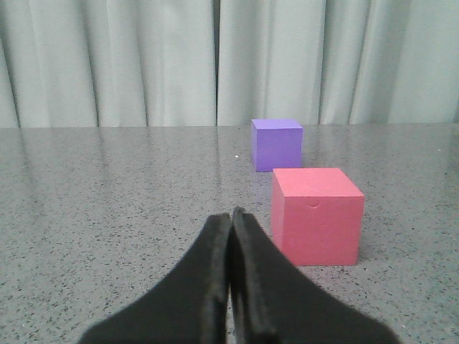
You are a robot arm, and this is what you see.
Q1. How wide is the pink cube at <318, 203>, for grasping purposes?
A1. Approx. 7.8 centimeters

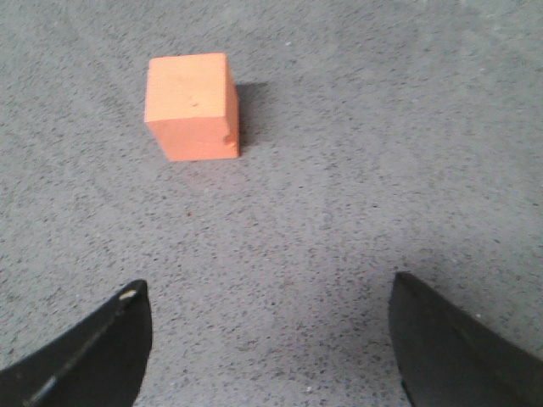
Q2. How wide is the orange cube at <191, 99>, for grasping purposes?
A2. Approx. 7.6 centimeters

